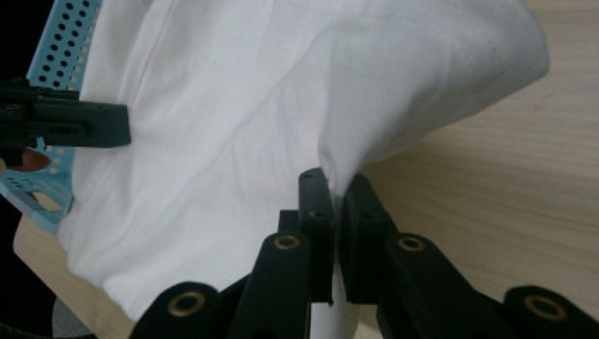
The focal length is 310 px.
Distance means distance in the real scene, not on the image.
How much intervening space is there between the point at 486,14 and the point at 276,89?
0.255 ft

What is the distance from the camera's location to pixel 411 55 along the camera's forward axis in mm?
82

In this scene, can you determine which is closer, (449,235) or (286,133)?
(286,133)

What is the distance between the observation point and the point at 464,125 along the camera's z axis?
0.703ft

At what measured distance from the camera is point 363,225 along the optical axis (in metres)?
0.073

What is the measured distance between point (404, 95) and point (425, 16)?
0.074ft

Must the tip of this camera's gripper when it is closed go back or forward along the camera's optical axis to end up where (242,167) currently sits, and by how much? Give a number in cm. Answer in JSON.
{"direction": "forward", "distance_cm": 2.1}

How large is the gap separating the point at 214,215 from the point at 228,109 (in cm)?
5.2

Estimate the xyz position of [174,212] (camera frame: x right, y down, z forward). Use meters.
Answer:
(-0.061, 0.021, 0.151)

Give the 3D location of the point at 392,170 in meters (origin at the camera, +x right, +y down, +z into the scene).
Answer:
(0.071, 0.000, 0.233)

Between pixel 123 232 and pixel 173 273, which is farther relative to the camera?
pixel 123 232

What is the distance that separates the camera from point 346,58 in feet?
0.317

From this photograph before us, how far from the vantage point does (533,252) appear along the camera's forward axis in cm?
18.3

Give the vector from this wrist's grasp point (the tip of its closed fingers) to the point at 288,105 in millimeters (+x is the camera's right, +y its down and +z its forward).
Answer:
(-13, -34, 7)

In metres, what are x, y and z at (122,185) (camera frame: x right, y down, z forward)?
(-0.101, 0.009, 0.175)

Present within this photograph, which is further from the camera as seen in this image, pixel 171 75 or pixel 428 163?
pixel 428 163

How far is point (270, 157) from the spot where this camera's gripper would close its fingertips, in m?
0.027

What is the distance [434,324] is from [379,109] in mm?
57

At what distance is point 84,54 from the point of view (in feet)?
1.441

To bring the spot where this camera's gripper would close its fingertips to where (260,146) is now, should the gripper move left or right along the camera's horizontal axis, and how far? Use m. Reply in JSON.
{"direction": "left", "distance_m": 0.025}

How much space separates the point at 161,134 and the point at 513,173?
21.5 cm

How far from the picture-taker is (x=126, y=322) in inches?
13.50

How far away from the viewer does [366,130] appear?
0.088 metres

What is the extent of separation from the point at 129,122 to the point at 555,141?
10.01 inches

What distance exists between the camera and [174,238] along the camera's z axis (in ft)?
0.486

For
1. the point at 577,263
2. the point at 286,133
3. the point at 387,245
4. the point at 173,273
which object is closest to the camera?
the point at 387,245

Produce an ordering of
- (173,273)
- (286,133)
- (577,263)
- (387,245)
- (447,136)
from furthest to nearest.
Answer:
1. (447,136)
2. (577,263)
3. (173,273)
4. (286,133)
5. (387,245)
